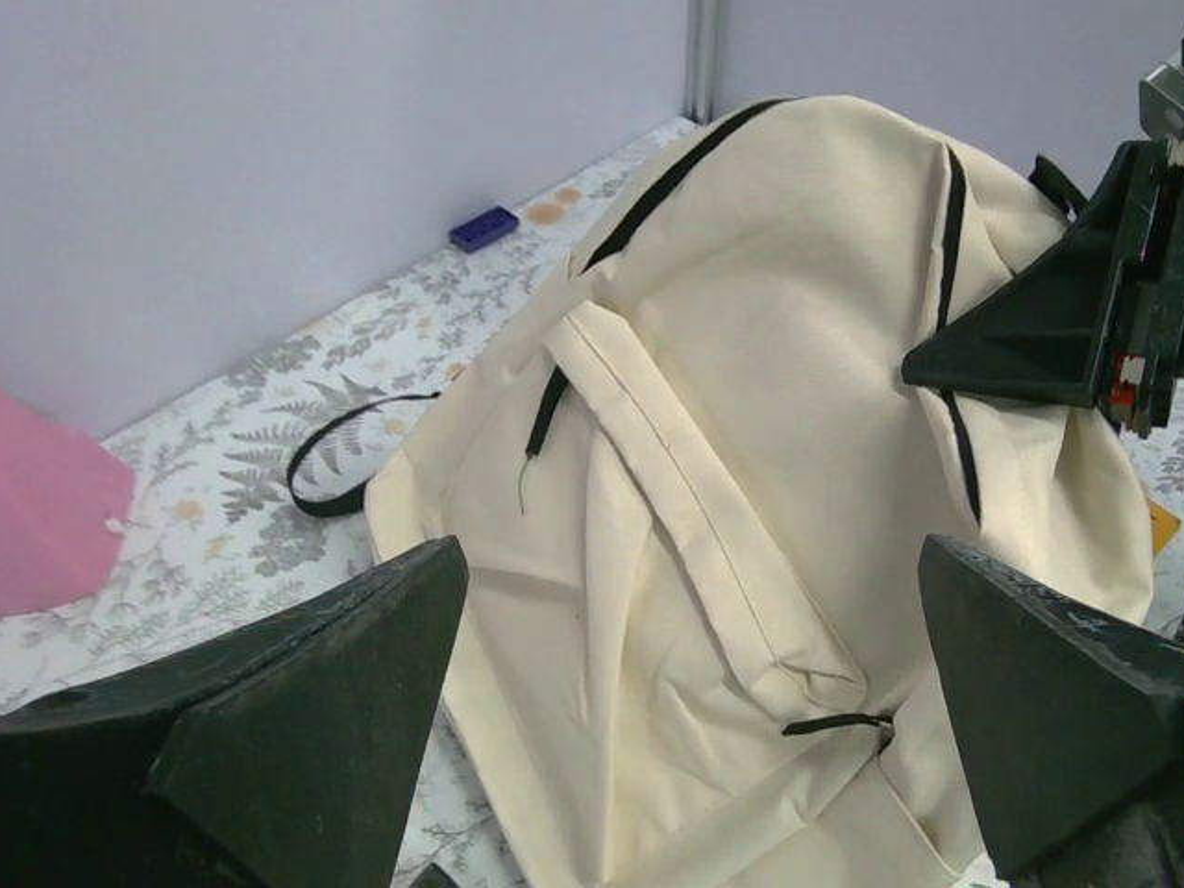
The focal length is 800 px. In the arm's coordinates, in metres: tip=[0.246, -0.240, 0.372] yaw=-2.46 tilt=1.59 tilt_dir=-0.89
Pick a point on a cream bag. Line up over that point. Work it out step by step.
Cream bag: at (681, 461)
Going straight down, the gripper lands: below the image
Offset right in the image ~ 0.003 m
Offset up in the image ~ 0.145 m
Image right, in the arm's axes = (cos(yaw), sin(yaw)) = (cos(-2.46), sin(-2.46)) = (-0.777, -0.630)
Image up, in the arm's axes = (-sin(yaw), cos(yaw)) = (0.630, -0.777)
Move = offset right * image right + offset up * image up = 0.003 * (-0.777, -0.630) + 0.145 * (0.630, -0.777) = (0.089, -0.115) m
Goal = tip + move = (0.246, -0.240) + (0.089, -0.115) = (0.335, -0.355) m
Length of the move = sqrt(0.089**2 + (-0.115)**2) = 0.145 m
Already lined up (within 0.02 m)? 0.145 >= 0.02, so no
